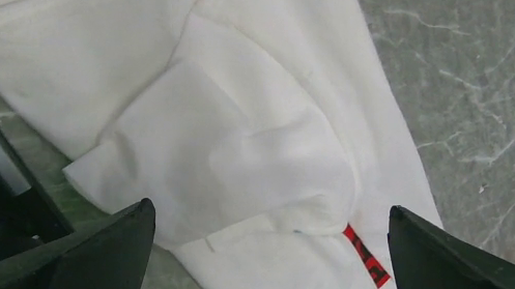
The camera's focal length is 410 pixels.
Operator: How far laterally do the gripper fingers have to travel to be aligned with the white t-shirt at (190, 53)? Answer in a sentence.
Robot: It comes to 0.062 m left.
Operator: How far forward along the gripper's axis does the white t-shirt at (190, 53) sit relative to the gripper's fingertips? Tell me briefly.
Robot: 0.154 m in the pointing direction.
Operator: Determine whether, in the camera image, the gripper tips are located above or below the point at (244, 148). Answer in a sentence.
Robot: In the camera image, the gripper tips are below the point at (244, 148).
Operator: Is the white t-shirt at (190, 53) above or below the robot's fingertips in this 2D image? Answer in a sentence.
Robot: The white t-shirt at (190, 53) appears above the robot's fingertips in the 2D image.
